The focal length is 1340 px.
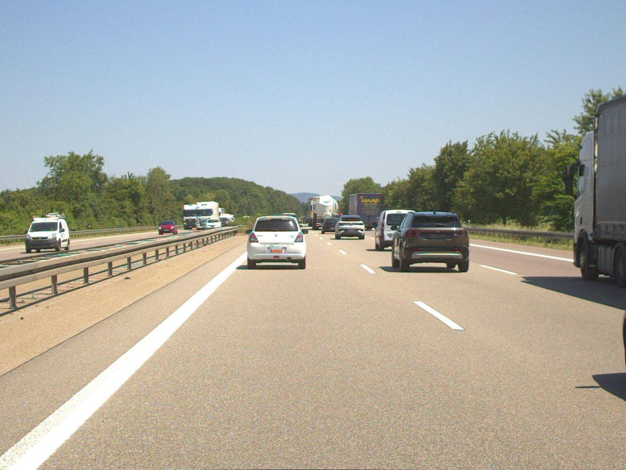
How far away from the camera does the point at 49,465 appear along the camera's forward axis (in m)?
8.62

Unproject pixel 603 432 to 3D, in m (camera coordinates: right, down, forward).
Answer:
(2.06, 1.39, 9.52)

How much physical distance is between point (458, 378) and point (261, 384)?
190 cm

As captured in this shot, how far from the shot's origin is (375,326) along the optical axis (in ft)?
61.1

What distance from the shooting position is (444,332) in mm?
17524

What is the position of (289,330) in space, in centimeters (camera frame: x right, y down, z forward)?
(-31, 125, 1775)

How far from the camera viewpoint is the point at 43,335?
1688 centimetres

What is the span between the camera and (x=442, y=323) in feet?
62.4

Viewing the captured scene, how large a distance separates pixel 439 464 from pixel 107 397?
3.91 metres

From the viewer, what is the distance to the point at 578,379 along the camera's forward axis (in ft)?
41.5

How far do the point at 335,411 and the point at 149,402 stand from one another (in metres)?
1.59

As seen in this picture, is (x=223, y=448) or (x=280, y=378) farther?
(x=280, y=378)

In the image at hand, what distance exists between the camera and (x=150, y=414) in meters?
10.4

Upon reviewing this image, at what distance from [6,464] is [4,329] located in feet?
32.4

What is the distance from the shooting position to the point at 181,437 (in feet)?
30.2

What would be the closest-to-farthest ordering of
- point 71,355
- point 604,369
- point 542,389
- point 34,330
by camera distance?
point 542,389 → point 604,369 → point 71,355 → point 34,330

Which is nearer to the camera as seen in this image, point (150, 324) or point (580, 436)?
point (580, 436)

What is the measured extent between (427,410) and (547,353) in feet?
16.0

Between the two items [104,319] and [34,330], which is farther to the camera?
[104,319]

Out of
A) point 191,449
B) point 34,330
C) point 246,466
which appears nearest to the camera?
point 246,466

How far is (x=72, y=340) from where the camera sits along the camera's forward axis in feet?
53.5

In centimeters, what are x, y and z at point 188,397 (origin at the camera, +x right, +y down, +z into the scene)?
(-105, 136, 1132)

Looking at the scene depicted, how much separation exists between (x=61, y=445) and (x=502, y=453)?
302 cm
